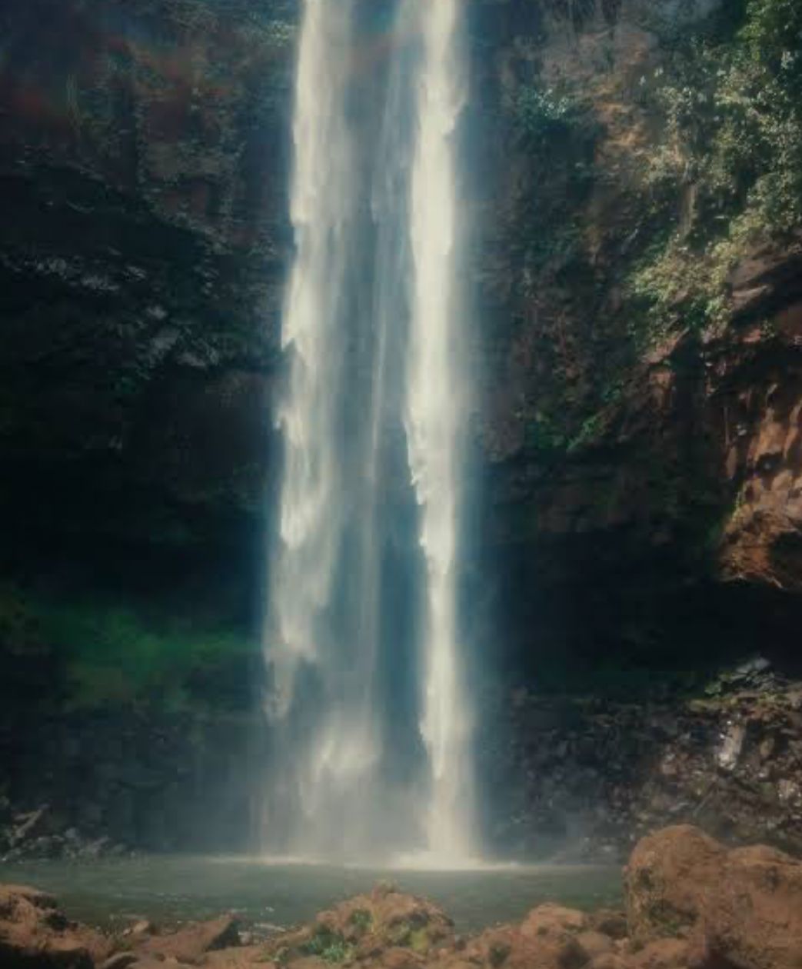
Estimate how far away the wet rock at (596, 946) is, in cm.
844.9
